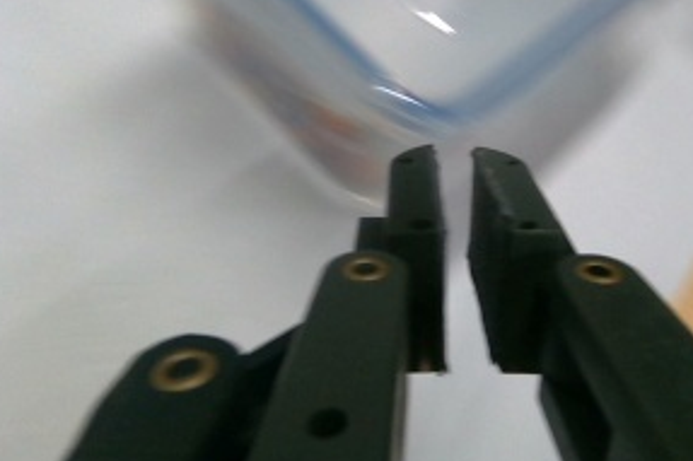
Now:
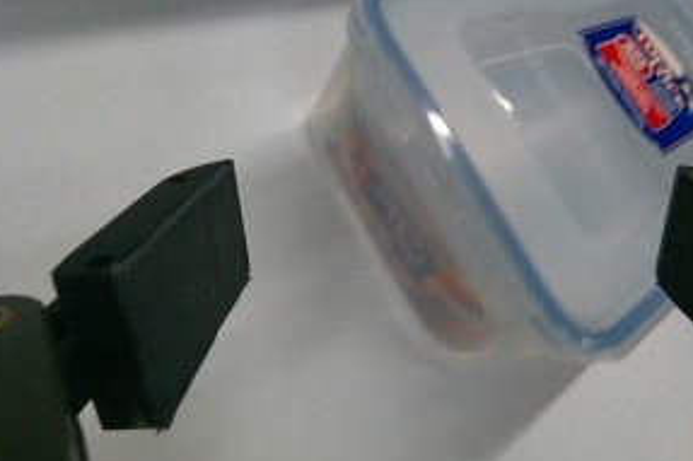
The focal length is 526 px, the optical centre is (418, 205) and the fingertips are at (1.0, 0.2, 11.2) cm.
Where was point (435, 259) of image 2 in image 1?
[307, 97]
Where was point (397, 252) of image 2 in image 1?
[292, 114]
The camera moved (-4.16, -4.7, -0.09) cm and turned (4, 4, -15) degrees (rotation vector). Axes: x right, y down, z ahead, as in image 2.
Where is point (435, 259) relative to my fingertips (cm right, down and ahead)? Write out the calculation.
In image 1: (307, 97)
Lens distortion: small
Without the rotation = (307, 97) rotated by (-4, -4, 15) degrees = (297, 103)
Parallax in y = 103 - 259 = -156 px
Pixels from centre = 103 - 205 = -102 px
Depth = (focal length * move down - pixels from centre * move ahead) / parallax = (526 * (-4.7) - (-102) * (-0.09)) / (-156) = (-2472.2 - 9.18) / (-156) = -2481.38 / (-156) = 15.9 cm
Right of the camera = (x - centre x) * depth / focal length = (435 - 418) * 15.9 / 526 = 0.5 cm
Down from the camera = (y - centre y) * depth / focal length = (259 - 205) * 15.9 / 526 = 1.6 cm
Offset = (right, down, depth) - fingertips = (0.5, 1.6, 15.9) - (1.0, 0.2, 11.2) = (-0.5, 1.4, 4.7) cm
Would the fingertips close on that exact spot? no
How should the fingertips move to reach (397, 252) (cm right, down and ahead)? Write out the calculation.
In image 1: (292, 114)
Lens distortion: small
Without the rotation = (292, 114) rotated by (-4, -4, 15) degrees = (278, 115)
Parallax in y = 115 - 252 = -137 px
Pixels from centre = 115 - 205 = -90 px
Depth = (focal length * move down - pixels from centre * move ahead) / parallax = (526 * (-4.7) - (-90) * (-0.09)) / (-137) = (-2472.2 - 8.1) / (-137) = -2480.3 / (-137) = 18.1 cm
Right of the camera = (x - centre x) * depth / focal length = (397 - 418) * 18.1 / 526 = -0.7 cm
Down from the camera = (y - centre y) * depth / focal length = (252 - 205) * 18.1 / 526 = 1.6 cm
Offset = (right, down, depth) - fingertips = (-0.7, 1.6, 18.1) - (1.0, 0.2, 11.2) = (-1.7, 1.4, 6.9) cm
Would the fingertips close on that exact spot? no
